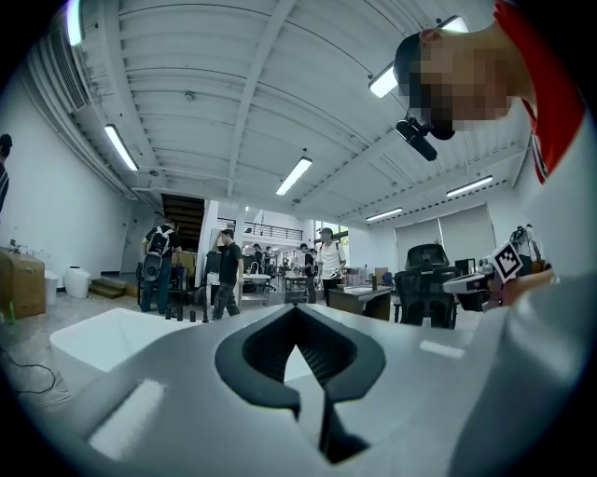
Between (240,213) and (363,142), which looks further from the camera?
(240,213)

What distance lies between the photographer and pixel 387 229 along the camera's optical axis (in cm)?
457.3

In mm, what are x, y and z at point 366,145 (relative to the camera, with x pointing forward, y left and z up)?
(1929, -1146, 1485)

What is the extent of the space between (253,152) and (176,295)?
137.65 inches

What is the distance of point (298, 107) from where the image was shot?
1.415m

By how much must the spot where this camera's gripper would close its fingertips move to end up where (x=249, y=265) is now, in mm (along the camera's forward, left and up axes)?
(3472, 1231, -704)

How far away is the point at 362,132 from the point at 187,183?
3.927 m

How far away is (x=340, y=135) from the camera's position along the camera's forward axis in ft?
5.919

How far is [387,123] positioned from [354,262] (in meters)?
4.628

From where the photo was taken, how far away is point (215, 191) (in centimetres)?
327.5

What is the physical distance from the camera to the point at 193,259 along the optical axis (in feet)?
9.656

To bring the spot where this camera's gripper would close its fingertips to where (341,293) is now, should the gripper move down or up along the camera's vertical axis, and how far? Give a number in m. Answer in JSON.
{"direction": "down", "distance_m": 0.630}

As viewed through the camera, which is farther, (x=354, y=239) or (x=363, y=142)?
(x=354, y=239)

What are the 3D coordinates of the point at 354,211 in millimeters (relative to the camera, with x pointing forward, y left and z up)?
(4487, -1949, 858)

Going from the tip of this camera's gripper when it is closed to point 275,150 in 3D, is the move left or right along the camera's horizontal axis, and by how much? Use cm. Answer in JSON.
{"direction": "left", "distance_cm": 35.2}

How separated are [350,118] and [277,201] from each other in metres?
2.932

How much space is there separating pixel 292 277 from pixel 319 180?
258.3 centimetres

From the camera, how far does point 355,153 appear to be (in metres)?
2.123

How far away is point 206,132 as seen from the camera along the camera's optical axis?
65.91 inches

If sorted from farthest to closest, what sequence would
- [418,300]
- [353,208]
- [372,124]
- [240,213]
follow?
[353,208] > [240,213] > [372,124] > [418,300]

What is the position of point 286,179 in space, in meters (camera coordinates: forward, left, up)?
(2.467, 0.165, 1.048)

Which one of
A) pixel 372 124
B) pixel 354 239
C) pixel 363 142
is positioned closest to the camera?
pixel 372 124

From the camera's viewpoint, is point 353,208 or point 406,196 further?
point 353,208

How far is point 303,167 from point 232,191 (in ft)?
7.460

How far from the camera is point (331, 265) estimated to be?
7.254ft

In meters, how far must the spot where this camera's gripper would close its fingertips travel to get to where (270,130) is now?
2.359

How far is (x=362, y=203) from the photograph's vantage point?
3.968 metres
